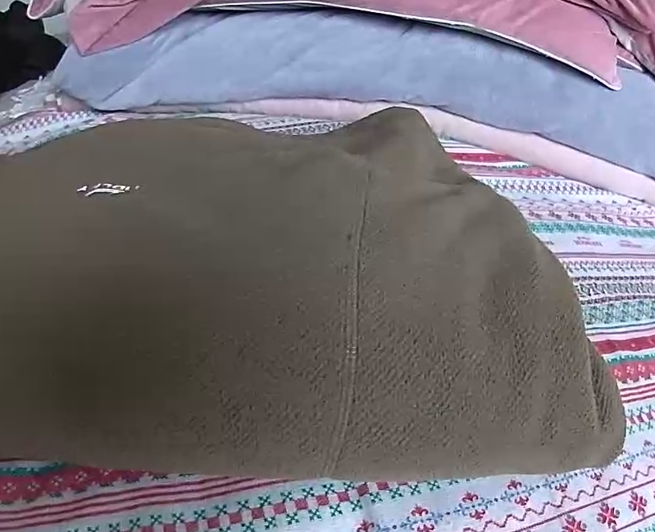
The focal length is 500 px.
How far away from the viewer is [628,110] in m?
0.53

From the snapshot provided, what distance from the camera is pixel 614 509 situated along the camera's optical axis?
0.795 ft

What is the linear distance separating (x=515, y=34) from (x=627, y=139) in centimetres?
19.0

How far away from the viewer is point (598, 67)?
1.672 ft

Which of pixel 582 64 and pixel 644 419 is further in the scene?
pixel 582 64

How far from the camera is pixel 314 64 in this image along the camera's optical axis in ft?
2.00

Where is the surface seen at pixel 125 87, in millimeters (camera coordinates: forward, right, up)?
(630, -273, 269)

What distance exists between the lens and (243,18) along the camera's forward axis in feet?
1.92

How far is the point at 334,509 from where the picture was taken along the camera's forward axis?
236mm

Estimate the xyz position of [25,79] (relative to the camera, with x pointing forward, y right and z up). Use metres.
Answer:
(0.877, -0.626, 0.450)

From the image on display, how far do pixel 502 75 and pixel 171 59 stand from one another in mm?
422

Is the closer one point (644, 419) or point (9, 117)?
point (644, 419)

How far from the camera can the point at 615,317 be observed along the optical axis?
15.06 inches

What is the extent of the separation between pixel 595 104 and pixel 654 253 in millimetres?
196

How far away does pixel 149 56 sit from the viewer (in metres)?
0.61

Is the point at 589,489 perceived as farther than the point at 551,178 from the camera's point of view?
No

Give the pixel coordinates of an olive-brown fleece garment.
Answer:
(184, 314)

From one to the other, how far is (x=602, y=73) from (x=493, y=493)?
52.0 centimetres
